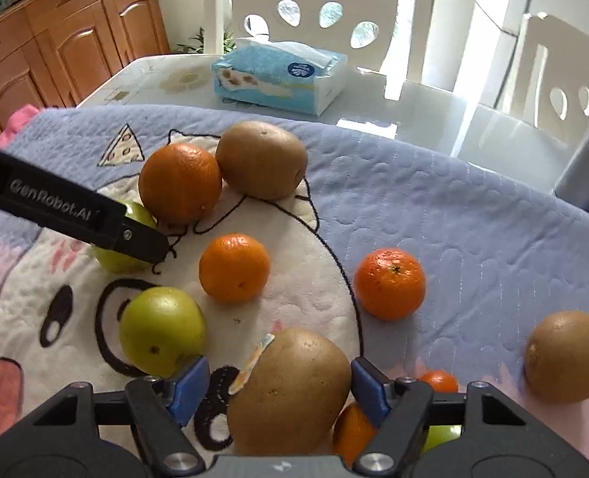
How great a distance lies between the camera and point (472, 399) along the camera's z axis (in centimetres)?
7.3

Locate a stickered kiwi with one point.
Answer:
(566, 356)

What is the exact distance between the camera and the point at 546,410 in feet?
0.48

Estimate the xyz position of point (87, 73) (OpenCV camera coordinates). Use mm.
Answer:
(-846, -734, 1085)

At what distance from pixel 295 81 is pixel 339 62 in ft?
0.20

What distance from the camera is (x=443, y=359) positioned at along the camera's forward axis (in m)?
0.17

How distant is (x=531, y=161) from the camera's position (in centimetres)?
32.4

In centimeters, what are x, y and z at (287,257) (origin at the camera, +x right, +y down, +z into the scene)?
(-0.5, 1.2, 21.2)

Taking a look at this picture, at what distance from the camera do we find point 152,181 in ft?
0.66

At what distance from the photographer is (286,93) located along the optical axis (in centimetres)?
33.5

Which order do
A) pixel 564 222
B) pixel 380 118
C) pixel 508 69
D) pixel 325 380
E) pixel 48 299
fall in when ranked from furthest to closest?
1. pixel 508 69
2. pixel 380 118
3. pixel 564 222
4. pixel 48 299
5. pixel 325 380

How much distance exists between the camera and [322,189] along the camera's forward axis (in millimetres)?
247

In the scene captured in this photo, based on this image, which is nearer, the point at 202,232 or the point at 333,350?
the point at 333,350

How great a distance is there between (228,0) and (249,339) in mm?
560

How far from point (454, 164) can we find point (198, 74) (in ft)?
1.20

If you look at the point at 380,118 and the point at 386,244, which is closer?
the point at 386,244

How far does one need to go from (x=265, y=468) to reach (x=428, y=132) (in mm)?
366

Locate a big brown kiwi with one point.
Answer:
(288, 396)

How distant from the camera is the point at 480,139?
13.36 inches
